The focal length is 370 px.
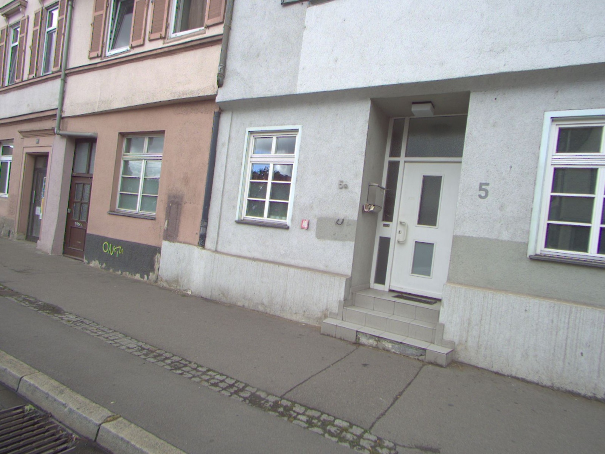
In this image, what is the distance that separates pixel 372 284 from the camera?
6.39 meters

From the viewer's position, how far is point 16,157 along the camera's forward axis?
1125 cm

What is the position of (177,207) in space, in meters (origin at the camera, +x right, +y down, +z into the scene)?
(-2.52, -0.38, 7.49)

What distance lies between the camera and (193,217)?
23.9ft

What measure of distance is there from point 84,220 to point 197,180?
435 cm

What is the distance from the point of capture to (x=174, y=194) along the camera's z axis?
7.60m

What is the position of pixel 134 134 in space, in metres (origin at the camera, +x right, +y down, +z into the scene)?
(-3.85, -2.03, 8.51)

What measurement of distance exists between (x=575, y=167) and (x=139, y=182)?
7985mm

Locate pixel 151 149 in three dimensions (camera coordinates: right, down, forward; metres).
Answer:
(-3.39, -1.67, 8.30)

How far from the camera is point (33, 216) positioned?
35.7 ft

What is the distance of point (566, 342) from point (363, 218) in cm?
290

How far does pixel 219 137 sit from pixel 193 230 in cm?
181

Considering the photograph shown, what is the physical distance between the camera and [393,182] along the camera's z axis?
7.52 m

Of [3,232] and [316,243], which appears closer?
[316,243]

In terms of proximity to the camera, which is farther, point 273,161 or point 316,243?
point 273,161

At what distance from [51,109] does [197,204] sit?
606cm

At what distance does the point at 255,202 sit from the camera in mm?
7096

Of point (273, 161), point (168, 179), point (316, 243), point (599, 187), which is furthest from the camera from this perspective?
point (168, 179)

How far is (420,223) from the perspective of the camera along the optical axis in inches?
241

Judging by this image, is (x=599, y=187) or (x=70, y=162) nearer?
(x=599, y=187)

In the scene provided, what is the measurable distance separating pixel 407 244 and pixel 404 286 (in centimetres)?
68

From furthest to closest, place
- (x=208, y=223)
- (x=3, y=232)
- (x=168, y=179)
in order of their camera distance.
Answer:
(x=3, y=232), (x=168, y=179), (x=208, y=223)

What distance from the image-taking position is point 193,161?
7376 millimetres
